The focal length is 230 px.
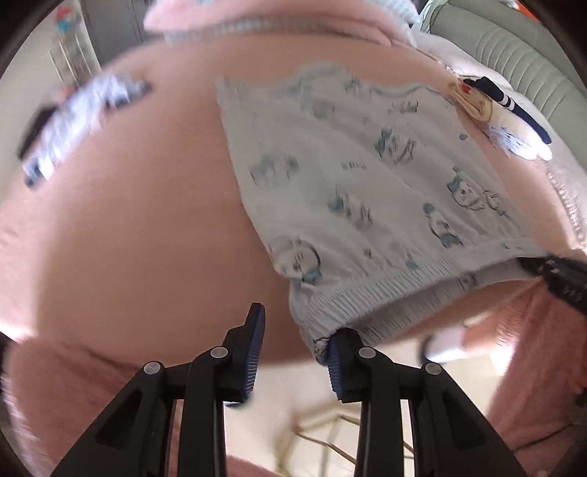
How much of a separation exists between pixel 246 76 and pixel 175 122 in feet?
0.537

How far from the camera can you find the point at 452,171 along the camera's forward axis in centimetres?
18.6

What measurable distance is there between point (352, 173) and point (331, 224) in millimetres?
59

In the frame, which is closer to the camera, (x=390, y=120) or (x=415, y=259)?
(x=415, y=259)

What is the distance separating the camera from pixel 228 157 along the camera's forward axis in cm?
21.6

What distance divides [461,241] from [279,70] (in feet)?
1.330

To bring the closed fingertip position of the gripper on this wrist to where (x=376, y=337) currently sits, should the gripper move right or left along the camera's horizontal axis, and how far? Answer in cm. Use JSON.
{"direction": "right", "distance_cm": 5.1}

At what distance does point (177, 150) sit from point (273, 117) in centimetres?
11.9

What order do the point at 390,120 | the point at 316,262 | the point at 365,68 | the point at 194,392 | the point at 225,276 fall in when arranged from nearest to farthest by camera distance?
1. the point at 194,392
2. the point at 316,262
3. the point at 225,276
4. the point at 390,120
5. the point at 365,68

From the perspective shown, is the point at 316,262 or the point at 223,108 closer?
the point at 316,262

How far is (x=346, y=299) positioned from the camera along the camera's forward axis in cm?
11.1

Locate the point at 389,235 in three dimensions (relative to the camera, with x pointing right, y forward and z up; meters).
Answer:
(0.071, 0.151, 0.011)

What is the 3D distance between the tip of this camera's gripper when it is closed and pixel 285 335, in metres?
0.027

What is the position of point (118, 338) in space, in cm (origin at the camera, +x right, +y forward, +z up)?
(-14.2, 13.7, -7.2)

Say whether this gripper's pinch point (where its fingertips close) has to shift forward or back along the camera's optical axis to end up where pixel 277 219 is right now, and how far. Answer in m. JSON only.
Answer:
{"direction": "forward", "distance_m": 0.035}

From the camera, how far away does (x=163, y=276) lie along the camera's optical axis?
0.524 feet

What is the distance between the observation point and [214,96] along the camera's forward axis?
28.2cm

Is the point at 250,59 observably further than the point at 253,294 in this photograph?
Yes

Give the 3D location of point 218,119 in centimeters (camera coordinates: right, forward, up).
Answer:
(-9.4, 25.1, 17.3)

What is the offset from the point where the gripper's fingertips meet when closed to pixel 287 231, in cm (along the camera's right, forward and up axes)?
(-0.1, 2.5, 4.8)

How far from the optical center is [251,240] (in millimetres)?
174

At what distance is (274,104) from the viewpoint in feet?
0.804

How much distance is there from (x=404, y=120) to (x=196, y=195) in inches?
10.02

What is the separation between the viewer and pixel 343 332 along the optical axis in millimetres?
95

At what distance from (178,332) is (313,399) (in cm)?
48.2

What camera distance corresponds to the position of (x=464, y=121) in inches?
11.28

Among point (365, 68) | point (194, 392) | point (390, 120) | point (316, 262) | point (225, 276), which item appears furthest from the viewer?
point (365, 68)
